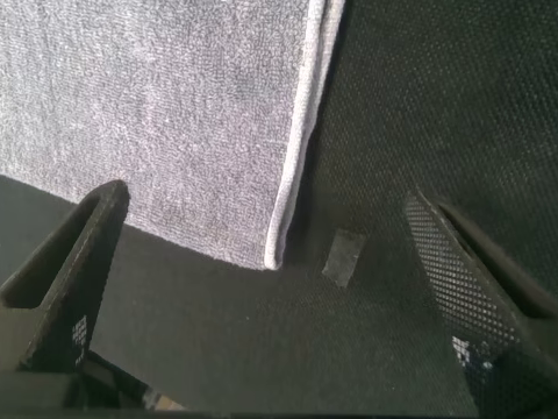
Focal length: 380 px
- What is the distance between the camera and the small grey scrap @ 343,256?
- 18.8 cm
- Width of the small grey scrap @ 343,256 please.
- 1.3 cm
